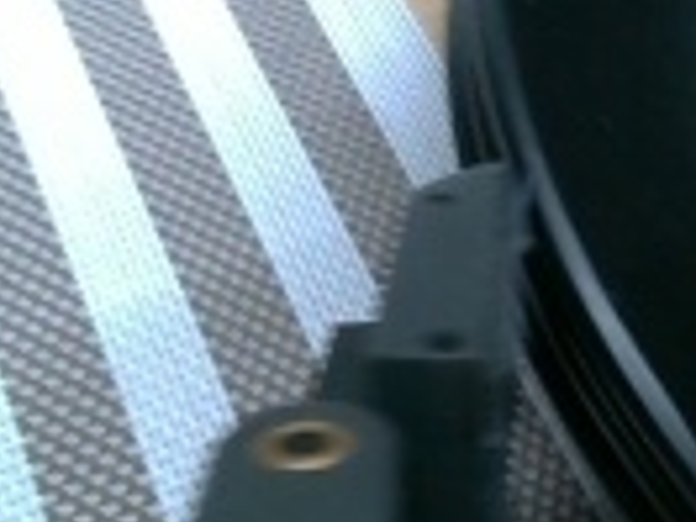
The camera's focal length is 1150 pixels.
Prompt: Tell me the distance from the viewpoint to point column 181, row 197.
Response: About 15.7 centimetres

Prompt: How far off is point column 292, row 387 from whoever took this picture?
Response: About 14.3 centimetres

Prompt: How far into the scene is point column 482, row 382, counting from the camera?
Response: About 7.4 centimetres

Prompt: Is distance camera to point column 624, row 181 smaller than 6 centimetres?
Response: No

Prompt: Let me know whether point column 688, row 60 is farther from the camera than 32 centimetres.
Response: No

